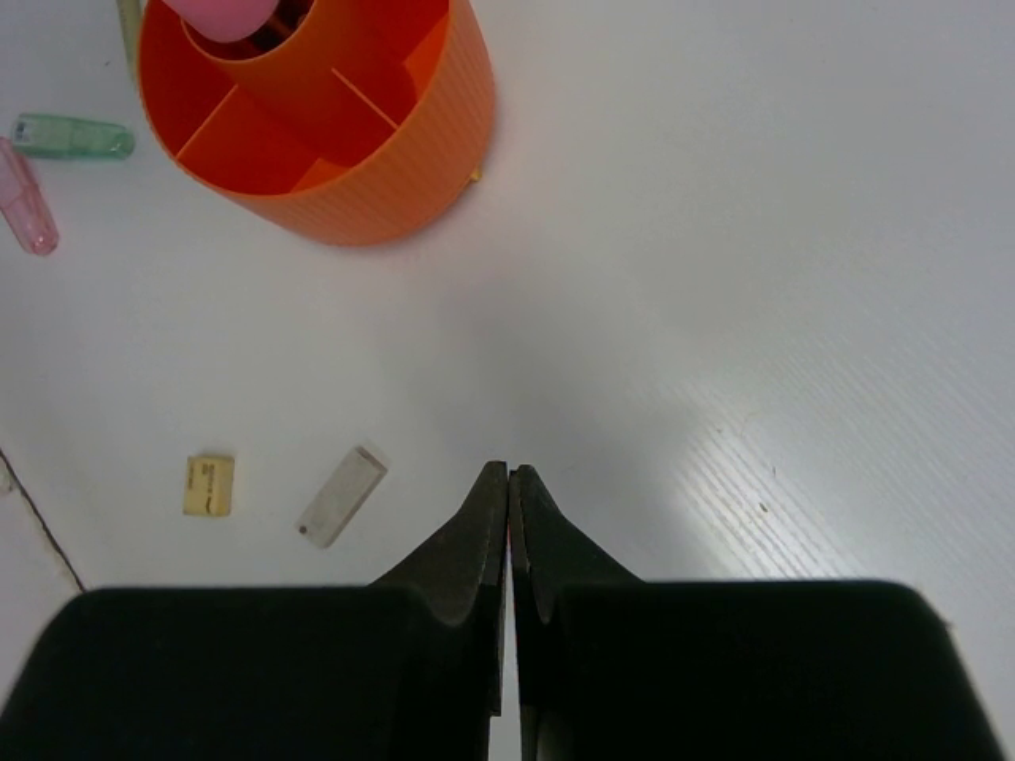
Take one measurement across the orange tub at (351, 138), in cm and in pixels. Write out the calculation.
Real size: about 15.2 cm
Edge pixels: (151, 122), (492, 122)
Size in the image = 492 - 151 = 341 px
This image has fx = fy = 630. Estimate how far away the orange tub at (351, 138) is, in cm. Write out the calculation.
Distance = focal length * real size / size in the image = 630 * 15.2 / 341 = 28.1 cm
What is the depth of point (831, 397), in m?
0.289
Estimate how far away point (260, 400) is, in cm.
35.2
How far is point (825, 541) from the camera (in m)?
0.283
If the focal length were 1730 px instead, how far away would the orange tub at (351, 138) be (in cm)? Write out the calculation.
Distance = focal length * real size / size in the image = 1730 * 15.2 / 341 = 77.1 cm
